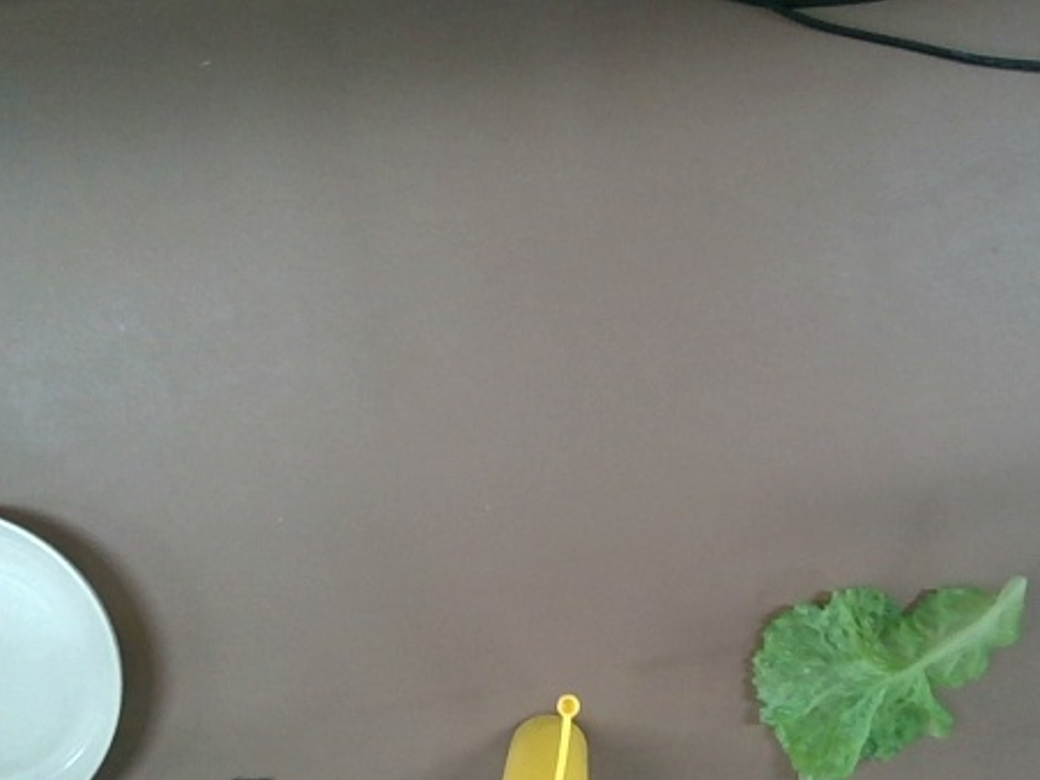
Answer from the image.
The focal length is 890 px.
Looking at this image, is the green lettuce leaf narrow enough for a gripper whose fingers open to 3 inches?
no
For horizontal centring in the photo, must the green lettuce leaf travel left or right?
left
